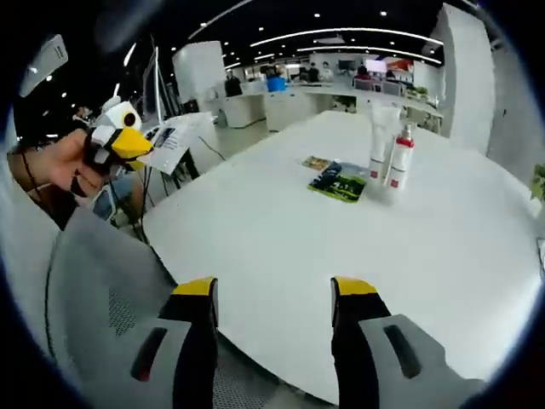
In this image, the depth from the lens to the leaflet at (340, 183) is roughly 15.2 inches.
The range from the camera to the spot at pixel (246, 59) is 168.4 inches.
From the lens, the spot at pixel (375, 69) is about 117.9 inches away.
